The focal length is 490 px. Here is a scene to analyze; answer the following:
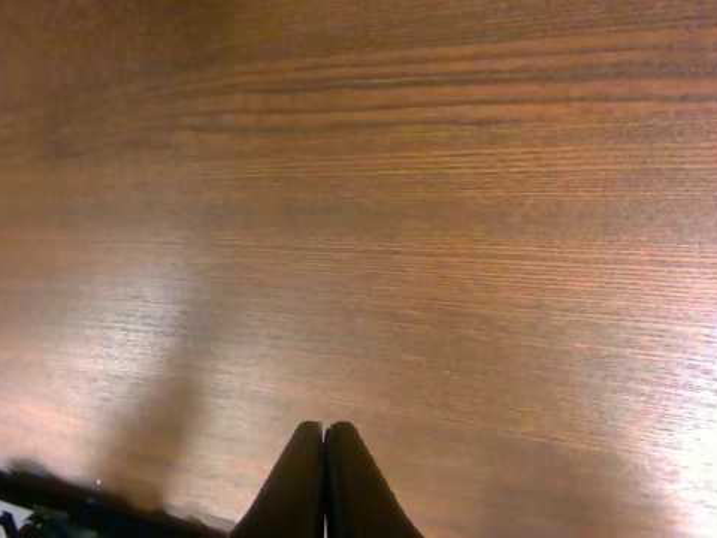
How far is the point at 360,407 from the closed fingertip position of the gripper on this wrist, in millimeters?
225

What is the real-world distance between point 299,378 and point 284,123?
164 millimetres

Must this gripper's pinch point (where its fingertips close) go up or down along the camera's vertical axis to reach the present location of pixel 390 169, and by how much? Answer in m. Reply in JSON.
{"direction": "up", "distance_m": 0.088}

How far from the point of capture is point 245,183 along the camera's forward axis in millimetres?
292

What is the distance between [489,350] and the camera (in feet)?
0.902

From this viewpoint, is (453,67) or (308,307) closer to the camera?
(453,67)

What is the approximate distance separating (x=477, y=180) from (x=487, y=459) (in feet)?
0.546

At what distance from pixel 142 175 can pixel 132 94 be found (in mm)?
51

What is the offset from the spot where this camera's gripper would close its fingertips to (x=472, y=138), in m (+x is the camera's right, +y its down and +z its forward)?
(0.063, -0.100, 0.151)

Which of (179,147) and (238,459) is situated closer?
(179,147)

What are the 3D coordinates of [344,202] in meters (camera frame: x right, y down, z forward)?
(-0.009, -0.038, 0.276)

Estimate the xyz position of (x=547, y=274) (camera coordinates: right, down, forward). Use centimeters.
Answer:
(9.6, 0.3, 25.3)

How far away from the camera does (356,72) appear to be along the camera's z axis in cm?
25.3

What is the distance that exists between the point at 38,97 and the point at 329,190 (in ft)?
0.741

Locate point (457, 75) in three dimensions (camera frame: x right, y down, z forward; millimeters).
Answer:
(48, -94, 239)

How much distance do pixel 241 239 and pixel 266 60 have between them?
0.352ft

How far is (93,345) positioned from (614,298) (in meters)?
0.367

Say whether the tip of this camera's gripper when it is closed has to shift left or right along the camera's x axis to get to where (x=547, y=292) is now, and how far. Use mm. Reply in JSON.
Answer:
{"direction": "right", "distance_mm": 103}

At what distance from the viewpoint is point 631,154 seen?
0.744ft

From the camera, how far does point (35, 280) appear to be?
1.234 ft

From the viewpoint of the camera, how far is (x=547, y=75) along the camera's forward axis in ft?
0.746

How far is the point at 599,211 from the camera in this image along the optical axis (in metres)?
0.238

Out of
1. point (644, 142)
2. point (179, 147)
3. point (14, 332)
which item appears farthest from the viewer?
point (14, 332)

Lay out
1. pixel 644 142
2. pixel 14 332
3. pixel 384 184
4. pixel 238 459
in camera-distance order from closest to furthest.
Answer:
1. pixel 644 142
2. pixel 384 184
3. pixel 238 459
4. pixel 14 332

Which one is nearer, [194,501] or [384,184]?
[384,184]

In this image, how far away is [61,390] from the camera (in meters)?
0.407

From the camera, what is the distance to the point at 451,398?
11.46 inches
